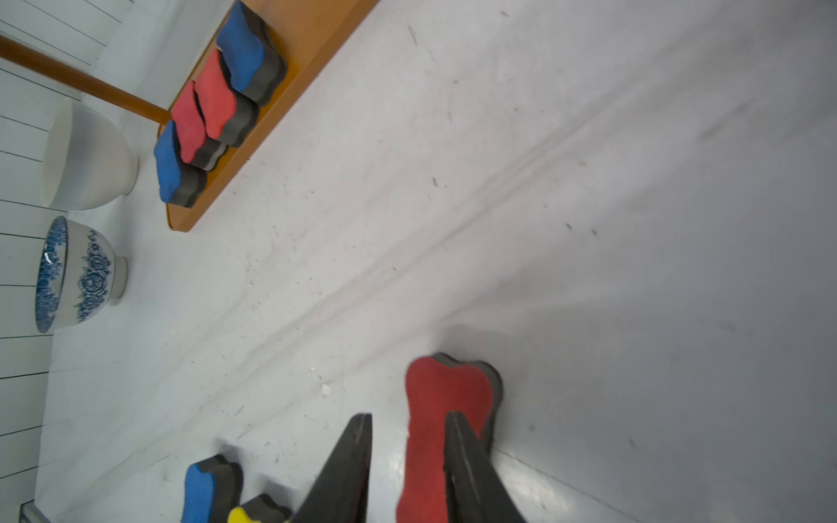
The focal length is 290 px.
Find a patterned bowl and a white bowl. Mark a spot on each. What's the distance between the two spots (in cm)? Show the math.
Patterned bowl: pixel (83, 275), depth ≈ 30.2 cm
White bowl: pixel (88, 171), depth ≈ 32.2 cm
Difference across the image ≈ 10.7 cm
Depth difference = 32.2 - 30.2 = 2.0 cm
Total distance = √(difference across the image² + depth difference²) = √(10.7² + 2.0²) = 10.9 cm
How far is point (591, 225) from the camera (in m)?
0.114
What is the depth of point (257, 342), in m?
0.207
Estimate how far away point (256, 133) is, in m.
0.224
